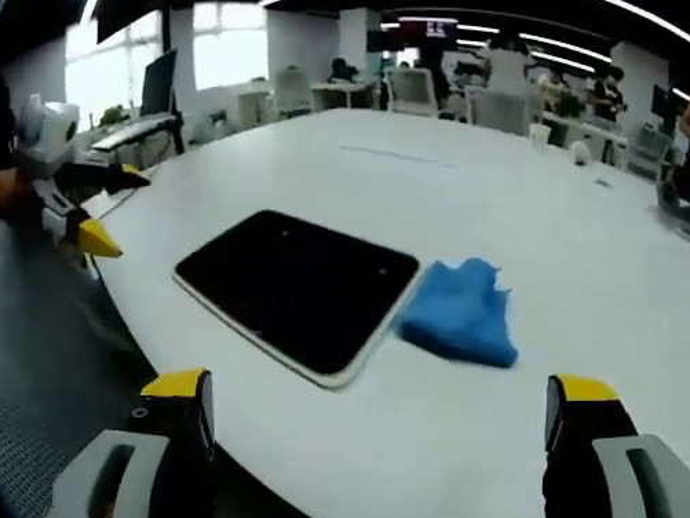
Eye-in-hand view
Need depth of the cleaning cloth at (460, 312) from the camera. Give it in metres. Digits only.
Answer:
0.202
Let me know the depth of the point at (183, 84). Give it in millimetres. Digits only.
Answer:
3611
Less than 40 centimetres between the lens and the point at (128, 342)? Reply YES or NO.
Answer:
YES
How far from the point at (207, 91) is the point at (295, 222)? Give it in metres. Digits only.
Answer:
5.166
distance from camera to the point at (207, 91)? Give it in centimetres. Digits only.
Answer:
398.7
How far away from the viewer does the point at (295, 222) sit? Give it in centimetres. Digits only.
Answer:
35.3
